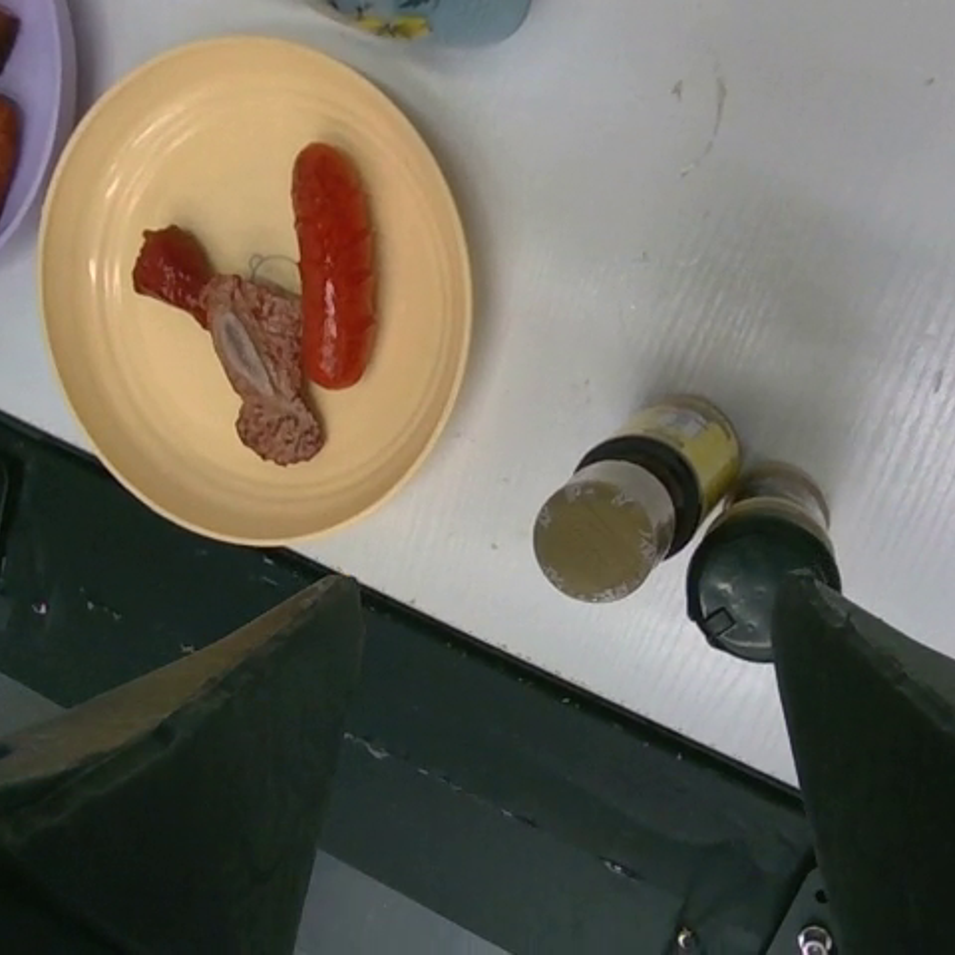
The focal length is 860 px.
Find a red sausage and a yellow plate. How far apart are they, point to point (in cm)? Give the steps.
Red sausage: pixel (329, 199), depth ≈ 32.4 cm
Yellow plate: pixel (190, 140), depth ≈ 35.4 cm
Difference across the image ≈ 7.5 cm
Depth difference = 35.4 − 32.4 = 3.0 cm
Straight-line distance = √(difference across the image² + depth difference²) = √(7.5² + 3.0²) = 8.1 cm
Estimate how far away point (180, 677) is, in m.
0.096
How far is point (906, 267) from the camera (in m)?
0.304
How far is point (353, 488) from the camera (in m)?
0.359
